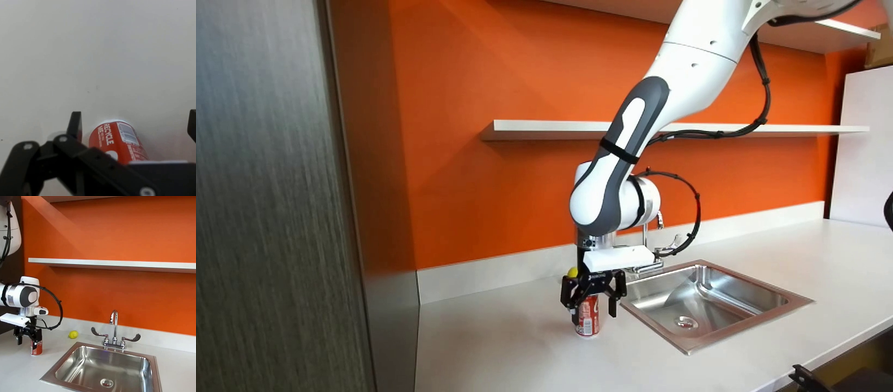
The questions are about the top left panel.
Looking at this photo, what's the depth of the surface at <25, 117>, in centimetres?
22.6 centimetres.
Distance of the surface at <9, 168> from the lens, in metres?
It's roughly 0.090 metres from the lens.
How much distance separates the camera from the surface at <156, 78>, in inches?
Estimated at 8.6 inches.
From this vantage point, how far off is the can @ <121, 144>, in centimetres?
The depth is 17.6 centimetres.
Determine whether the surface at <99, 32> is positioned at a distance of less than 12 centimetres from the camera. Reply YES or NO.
NO
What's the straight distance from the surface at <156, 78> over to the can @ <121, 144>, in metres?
Best guess: 0.086 metres.
